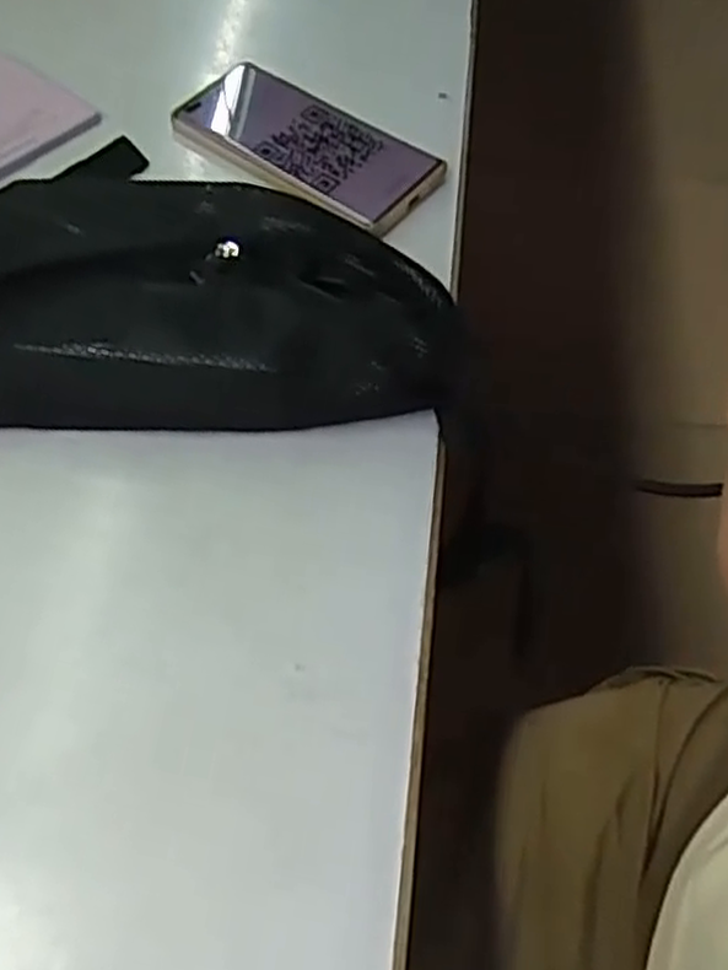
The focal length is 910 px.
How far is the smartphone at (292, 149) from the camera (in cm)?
56.5
